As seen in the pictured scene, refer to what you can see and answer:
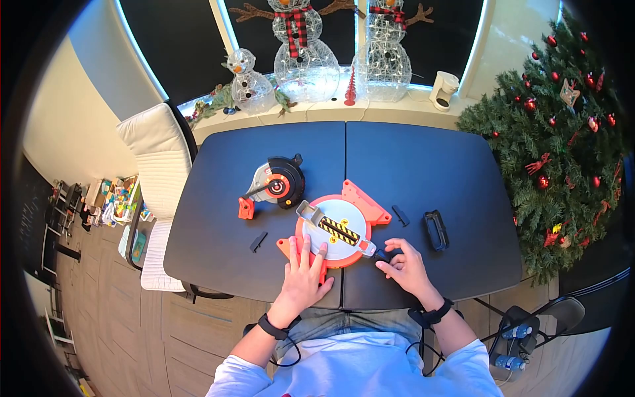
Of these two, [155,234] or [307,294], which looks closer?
[307,294]

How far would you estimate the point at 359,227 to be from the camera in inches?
18.44

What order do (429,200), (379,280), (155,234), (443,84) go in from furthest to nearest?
(443,84), (155,234), (429,200), (379,280)

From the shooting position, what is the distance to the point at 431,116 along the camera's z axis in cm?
107.4

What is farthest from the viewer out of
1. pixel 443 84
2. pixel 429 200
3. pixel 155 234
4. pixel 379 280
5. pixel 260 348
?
pixel 443 84

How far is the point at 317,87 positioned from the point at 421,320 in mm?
1288

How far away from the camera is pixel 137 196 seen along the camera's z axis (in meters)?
1.043

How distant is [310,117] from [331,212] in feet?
3.110

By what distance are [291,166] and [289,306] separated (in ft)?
1.071

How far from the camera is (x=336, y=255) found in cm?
44.3

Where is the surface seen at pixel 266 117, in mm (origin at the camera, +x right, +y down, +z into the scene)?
(-413, -572, 1250)

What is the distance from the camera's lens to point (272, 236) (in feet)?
1.692

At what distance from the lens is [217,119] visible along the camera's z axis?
124.7cm

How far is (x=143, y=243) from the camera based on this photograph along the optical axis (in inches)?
40.04

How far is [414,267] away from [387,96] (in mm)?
1183

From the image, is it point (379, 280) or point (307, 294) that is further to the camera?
point (379, 280)

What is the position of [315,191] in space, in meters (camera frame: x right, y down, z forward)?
(-0.032, -0.029, 0.557)

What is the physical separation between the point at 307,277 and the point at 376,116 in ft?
3.652

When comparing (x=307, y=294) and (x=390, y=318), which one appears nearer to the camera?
(x=307, y=294)

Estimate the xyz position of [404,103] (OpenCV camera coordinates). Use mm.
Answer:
(525, -673, 1202)

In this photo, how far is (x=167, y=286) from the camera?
69.3cm

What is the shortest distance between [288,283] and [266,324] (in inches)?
3.98

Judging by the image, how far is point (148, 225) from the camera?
3.726 ft
